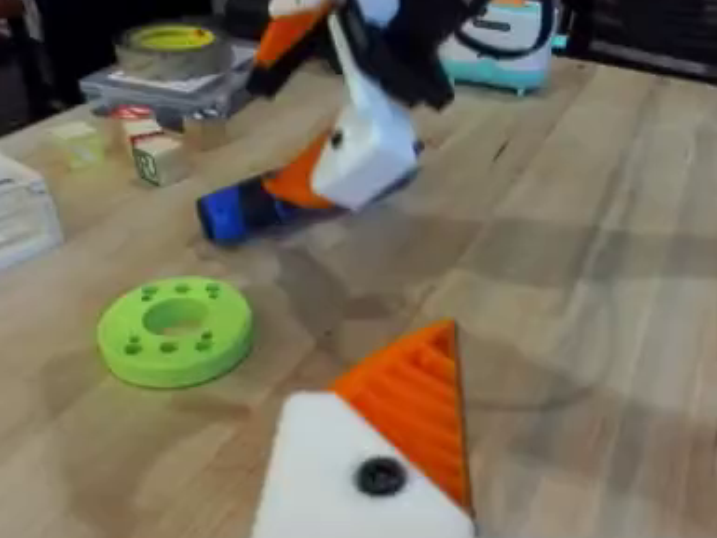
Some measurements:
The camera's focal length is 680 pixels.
The disc is roughly 0.089 m across.
Along the camera's viewing axis, the disc is 0.422 m out.
